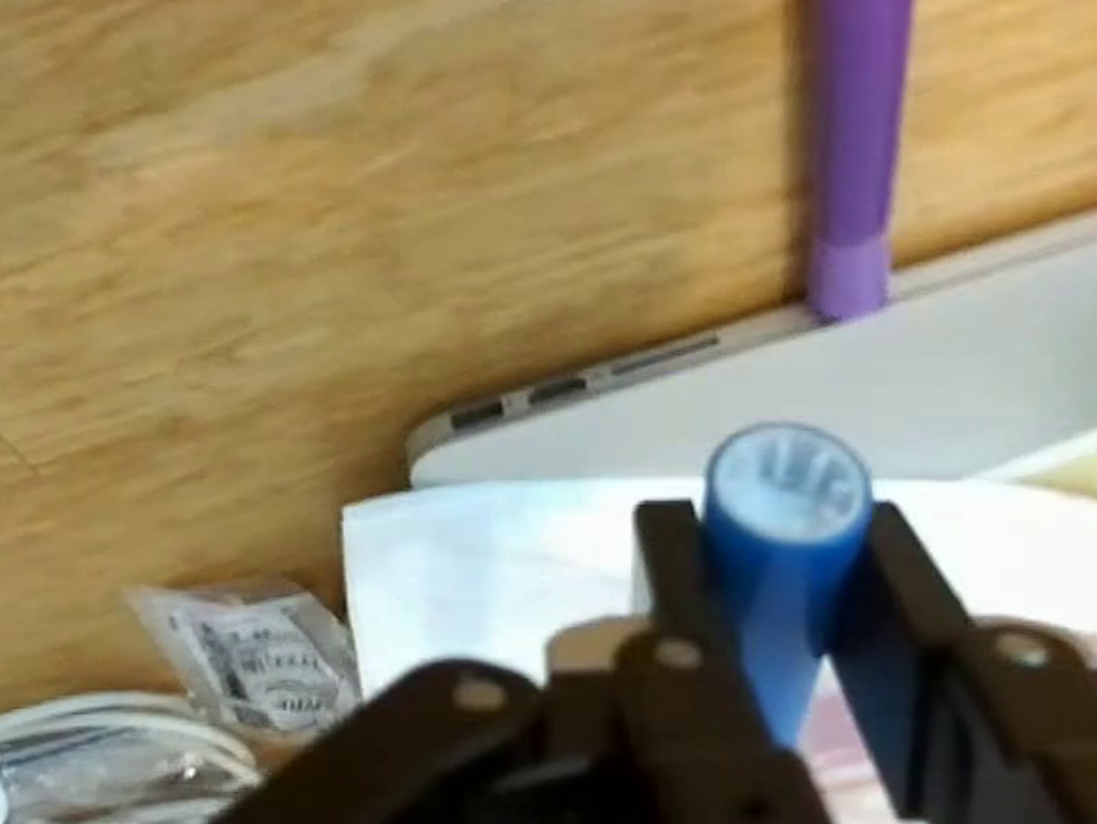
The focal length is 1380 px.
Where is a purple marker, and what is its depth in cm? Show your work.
Position in the image: (867, 61)
Edge pixels: (801, 59), (907, 67)
Size in the image = √((907 - 801)² + (67 - 59)²) = 106 px
Real size ≈ 1.9 cm
Distance from the camera = focal length × real size / size in the image = 1380 × 1.9 / 106 = 24.7 cm
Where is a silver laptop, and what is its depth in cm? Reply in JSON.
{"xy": [1060, 337], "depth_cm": 33.4}
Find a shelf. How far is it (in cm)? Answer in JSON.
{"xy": [114, 223], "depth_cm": 26.3}
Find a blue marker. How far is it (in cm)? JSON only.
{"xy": [786, 601], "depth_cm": 15.4}
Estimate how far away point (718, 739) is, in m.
0.109
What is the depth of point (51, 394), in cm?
30.1
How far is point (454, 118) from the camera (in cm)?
25.9
